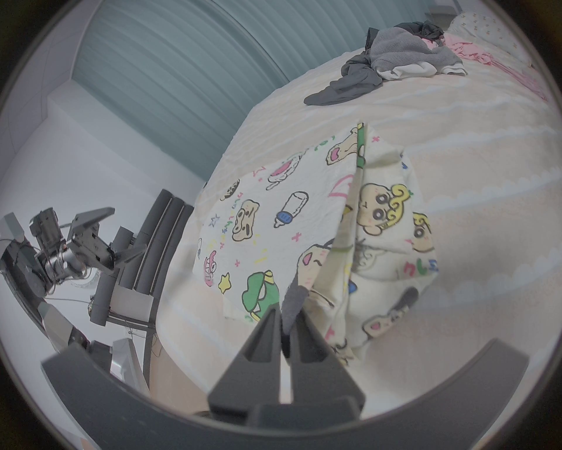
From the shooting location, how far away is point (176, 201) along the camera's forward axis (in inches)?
64.66

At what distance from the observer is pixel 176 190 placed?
1.66 m

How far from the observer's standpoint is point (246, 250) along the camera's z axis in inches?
5.20

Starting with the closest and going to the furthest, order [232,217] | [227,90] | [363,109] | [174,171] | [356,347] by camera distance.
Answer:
[356,347]
[232,217]
[363,109]
[227,90]
[174,171]

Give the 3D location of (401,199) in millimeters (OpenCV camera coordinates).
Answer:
(91, -20, 94)

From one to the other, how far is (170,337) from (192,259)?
180 millimetres

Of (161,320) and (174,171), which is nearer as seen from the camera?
(161,320)

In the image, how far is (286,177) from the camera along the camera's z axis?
0.14 meters

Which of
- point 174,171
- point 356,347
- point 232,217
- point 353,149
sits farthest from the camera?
point 174,171

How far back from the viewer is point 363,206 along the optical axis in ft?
0.35

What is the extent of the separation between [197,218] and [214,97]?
4.732 ft

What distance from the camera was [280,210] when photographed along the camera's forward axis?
12.6 cm

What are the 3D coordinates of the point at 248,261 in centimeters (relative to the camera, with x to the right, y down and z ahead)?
(-2.7, 3.0, 12.4)

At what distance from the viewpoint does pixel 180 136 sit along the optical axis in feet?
4.71

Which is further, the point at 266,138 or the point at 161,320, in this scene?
the point at 266,138

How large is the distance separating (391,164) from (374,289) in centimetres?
10.1

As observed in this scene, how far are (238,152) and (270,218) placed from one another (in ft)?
1.55

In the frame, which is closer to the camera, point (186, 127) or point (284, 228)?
point (284, 228)

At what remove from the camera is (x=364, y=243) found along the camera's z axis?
0.10 metres

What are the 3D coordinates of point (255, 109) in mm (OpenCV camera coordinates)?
(-167, -780, 860)

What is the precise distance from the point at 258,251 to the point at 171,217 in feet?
6.27

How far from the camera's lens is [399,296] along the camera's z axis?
0.240ft

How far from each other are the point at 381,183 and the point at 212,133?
6.226ft
